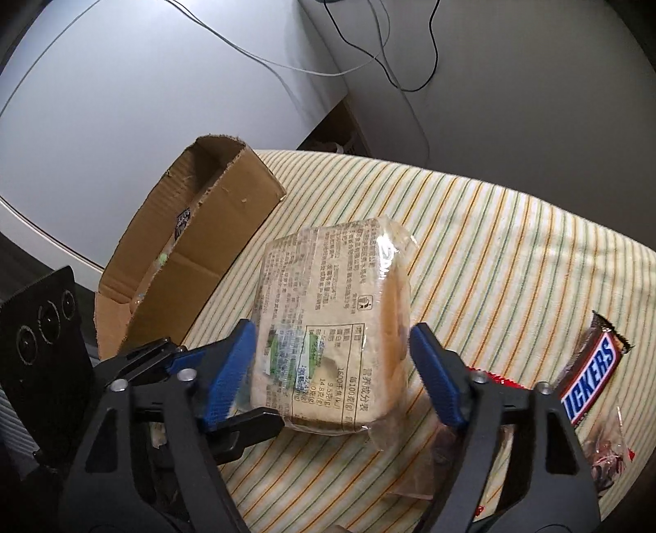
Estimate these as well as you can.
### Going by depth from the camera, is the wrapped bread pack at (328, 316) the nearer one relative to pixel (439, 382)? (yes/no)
no

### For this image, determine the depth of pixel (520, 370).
9.3 cm

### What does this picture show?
A gripper with blue-padded fingers is reaching toward a plastic-wrapped pack of bread on a striped cloth, with a cardboard box and wrapped snacks nearby.

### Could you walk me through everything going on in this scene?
A round-edged surface covered in striped cloth holds an open cardboard box, a clear-wrapped pack of bread with a printed label, a Snickers bar and some other small wrapped items. Two dark gripper fingers with blue pads reach in from the bottom on either side of the bread. Behind the table are plain pale and grey surfaces with a few cables running across them.

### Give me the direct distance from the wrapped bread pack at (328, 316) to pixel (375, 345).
2.7 cm

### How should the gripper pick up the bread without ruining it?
Close the fingers gently on both sides of the pack, since bread is soft and squashes easily.

